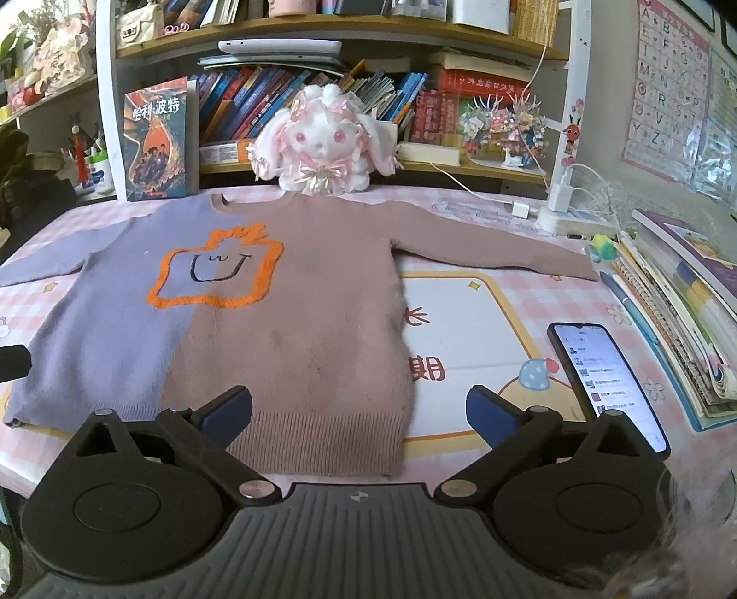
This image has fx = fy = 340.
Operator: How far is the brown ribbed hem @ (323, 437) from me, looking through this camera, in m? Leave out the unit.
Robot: 0.207
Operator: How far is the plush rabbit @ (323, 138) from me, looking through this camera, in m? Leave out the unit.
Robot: 0.486
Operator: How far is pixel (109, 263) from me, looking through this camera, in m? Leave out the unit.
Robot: 0.364
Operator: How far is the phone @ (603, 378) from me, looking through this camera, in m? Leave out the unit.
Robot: 0.235
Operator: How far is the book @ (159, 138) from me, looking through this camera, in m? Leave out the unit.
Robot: 0.515
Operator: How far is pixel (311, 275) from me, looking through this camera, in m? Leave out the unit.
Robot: 0.344
